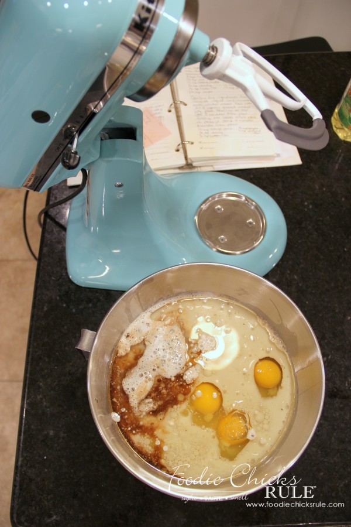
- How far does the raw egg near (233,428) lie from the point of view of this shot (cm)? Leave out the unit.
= 62.5
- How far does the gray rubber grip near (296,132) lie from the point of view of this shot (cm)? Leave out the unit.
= 56.9
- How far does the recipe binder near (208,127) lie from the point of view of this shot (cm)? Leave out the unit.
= 88.6
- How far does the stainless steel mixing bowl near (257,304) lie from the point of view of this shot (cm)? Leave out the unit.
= 66.0
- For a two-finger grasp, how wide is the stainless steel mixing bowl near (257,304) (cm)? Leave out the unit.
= 23.8
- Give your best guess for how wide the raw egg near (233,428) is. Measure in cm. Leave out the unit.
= 3.7
